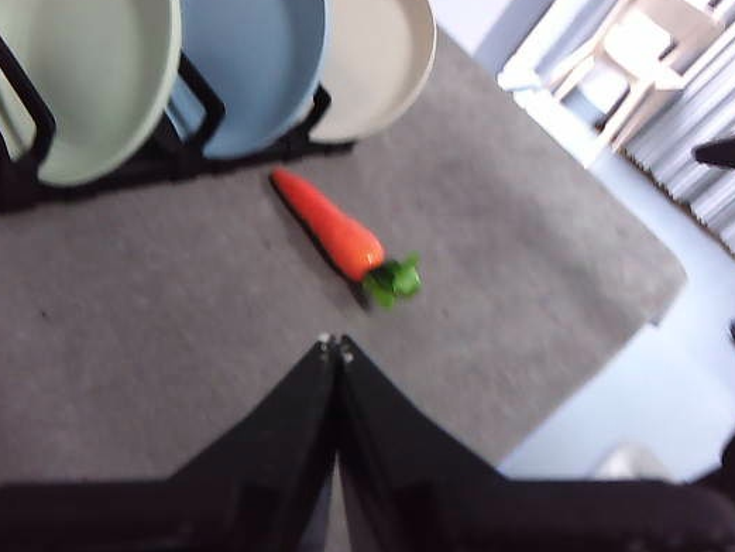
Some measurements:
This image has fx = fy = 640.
* **TCP to the rack at (x=195, y=148) along tool axis (meters):** 0.415
* **the rack at (x=195, y=148) left/right from fingers (meters):** left 0.118
